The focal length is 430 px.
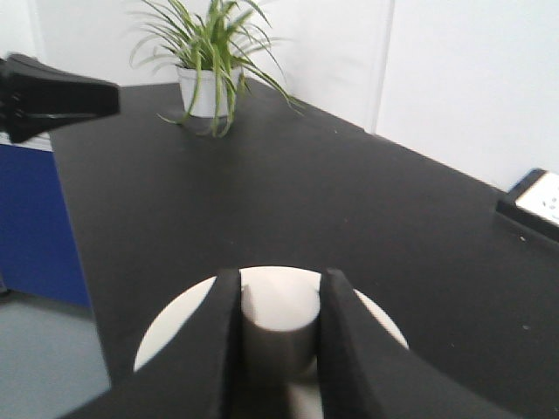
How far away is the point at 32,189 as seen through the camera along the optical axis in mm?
1254

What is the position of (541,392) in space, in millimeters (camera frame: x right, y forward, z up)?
(256, 427, -197)

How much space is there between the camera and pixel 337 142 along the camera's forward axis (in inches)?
41.09

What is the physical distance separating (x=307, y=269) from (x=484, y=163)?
0.49 metres

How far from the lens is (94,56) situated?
138.0 cm

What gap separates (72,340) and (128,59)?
98.1 cm

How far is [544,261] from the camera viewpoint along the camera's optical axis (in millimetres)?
629

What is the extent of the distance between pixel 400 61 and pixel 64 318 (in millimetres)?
1438

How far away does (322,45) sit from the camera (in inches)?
48.75

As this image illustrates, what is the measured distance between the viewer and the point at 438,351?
1.543 feet

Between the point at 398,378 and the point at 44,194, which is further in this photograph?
the point at 44,194

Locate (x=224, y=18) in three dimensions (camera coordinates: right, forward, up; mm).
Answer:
(-148, 1078, 440)

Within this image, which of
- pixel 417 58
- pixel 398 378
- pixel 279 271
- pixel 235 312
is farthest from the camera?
pixel 417 58

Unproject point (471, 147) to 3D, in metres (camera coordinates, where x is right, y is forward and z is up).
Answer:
(0.383, 0.881, 0.094)

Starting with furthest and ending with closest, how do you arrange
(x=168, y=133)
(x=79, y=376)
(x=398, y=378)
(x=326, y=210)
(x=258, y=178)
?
(x=79, y=376)
(x=168, y=133)
(x=258, y=178)
(x=326, y=210)
(x=398, y=378)

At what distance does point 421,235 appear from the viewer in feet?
2.24

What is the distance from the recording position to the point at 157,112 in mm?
1203

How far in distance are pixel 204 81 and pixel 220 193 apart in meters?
0.46

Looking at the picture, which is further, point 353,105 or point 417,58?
point 353,105

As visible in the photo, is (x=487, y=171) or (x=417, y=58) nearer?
(x=487, y=171)

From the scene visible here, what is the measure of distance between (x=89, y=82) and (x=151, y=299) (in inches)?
12.04

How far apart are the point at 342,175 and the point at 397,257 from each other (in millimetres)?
287

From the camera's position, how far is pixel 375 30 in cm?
104.8
